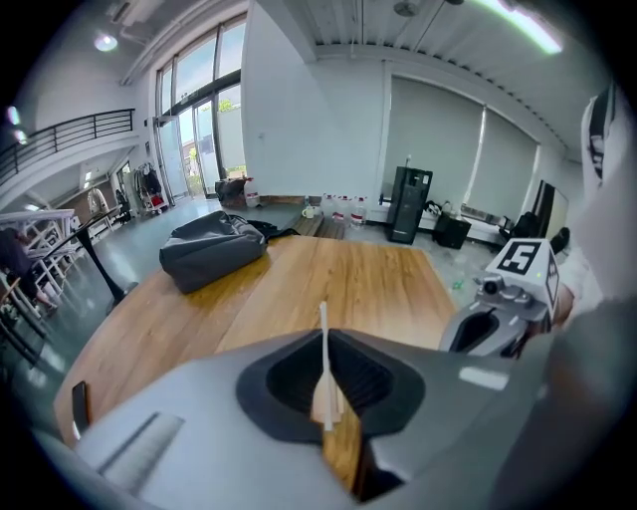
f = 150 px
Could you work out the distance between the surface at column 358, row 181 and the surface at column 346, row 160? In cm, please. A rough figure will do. Approximately 38 cm
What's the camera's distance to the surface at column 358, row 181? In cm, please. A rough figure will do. Approximately 224 cm
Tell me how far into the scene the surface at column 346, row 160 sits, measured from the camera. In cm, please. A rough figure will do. Approximately 210 cm
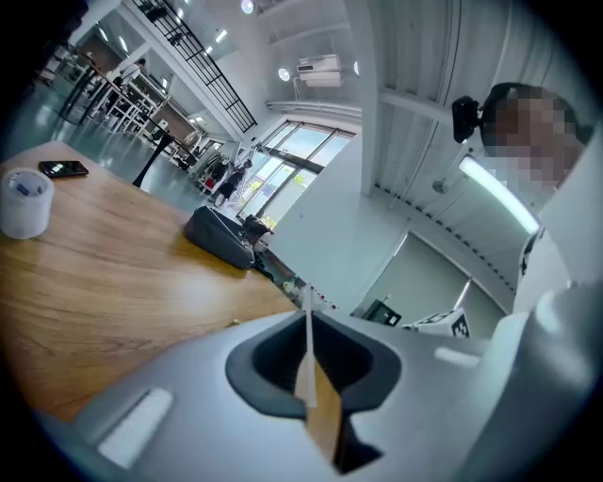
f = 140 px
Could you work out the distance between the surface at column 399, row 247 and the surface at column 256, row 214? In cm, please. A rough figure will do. Approximately 363 cm
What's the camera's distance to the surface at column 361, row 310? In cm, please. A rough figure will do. Approximately 240 cm
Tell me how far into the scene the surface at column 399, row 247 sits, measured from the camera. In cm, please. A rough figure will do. Approximately 241 cm
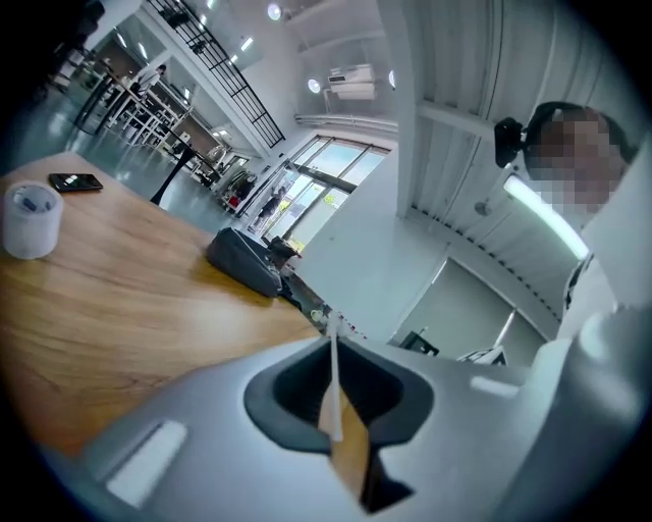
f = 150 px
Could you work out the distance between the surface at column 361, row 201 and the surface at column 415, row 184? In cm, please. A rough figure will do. Approximately 132 cm
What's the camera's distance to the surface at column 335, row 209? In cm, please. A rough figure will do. Approximately 375 cm
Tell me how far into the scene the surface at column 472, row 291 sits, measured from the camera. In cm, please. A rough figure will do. Approximately 215 cm
